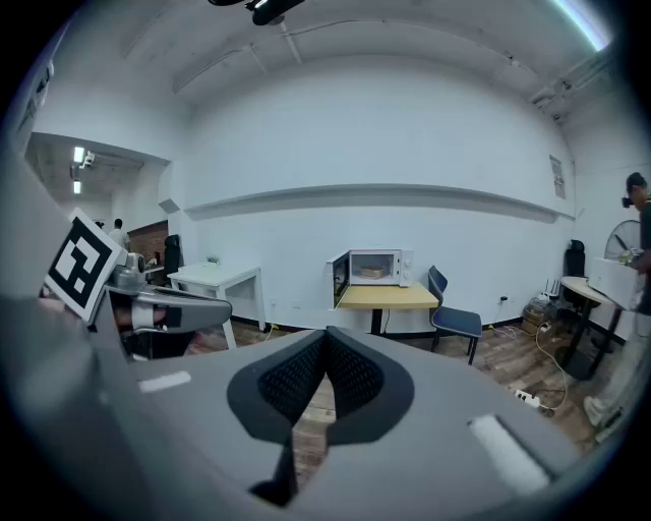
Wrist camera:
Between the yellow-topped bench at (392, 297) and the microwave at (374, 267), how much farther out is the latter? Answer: Approx. 0.27 m.
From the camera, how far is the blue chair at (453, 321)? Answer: Approx. 0.98 m.
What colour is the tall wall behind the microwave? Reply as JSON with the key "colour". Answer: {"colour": "white"}
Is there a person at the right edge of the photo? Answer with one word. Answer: Yes
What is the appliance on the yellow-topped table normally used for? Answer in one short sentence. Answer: It is normally used for heating food.
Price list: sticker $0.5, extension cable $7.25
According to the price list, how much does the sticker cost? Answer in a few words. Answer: $0.5
